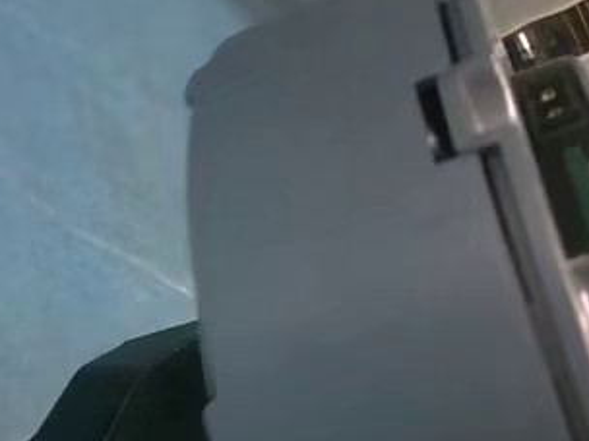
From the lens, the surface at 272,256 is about 67 mm away.
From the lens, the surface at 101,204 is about 276 mm away.
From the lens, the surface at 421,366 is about 63 mm away.
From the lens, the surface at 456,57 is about 71 mm away.
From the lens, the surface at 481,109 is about 65 mm away.
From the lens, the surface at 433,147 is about 66 mm away.
